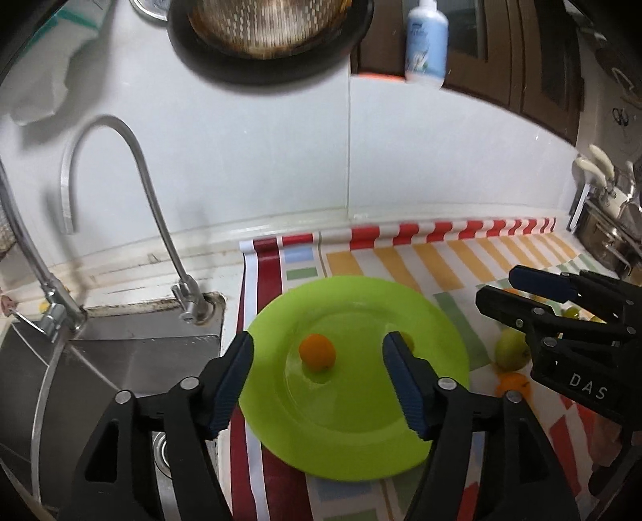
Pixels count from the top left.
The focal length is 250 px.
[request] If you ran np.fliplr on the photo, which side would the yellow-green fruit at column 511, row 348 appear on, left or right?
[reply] left
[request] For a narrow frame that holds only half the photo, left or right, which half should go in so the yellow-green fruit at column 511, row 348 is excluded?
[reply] left
